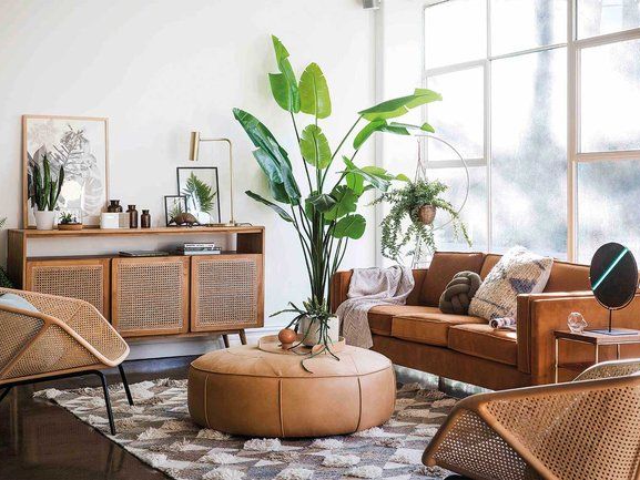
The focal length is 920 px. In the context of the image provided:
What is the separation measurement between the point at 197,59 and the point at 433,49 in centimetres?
208

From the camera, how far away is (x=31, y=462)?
13.3ft

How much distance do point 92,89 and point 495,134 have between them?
312cm

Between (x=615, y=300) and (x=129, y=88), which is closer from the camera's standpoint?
(x=615, y=300)

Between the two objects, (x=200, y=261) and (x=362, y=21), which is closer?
(x=200, y=261)

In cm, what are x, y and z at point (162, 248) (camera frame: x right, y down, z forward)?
(-121, 7, 708)

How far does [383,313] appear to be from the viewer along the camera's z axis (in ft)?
20.1

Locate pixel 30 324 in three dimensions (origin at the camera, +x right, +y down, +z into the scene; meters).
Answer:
(-1.40, 0.41, 4.44)

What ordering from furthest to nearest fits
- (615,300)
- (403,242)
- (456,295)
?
(403,242), (456,295), (615,300)

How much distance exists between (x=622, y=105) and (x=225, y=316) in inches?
125

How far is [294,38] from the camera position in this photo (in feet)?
25.0

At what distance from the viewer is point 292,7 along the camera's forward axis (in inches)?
300

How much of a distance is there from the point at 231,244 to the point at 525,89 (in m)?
2.58

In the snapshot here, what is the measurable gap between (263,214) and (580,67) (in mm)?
2717

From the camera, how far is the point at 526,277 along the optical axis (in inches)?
218

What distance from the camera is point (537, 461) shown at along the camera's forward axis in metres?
2.57

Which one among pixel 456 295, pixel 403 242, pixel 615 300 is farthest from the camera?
pixel 403 242

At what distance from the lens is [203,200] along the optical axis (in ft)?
23.5

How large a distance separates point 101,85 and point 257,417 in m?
3.44

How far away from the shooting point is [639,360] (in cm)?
272

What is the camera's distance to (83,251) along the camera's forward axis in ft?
22.3

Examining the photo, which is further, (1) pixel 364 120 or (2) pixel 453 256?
(1) pixel 364 120

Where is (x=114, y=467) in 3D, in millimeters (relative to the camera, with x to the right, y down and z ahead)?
(-893, 990, 3991)
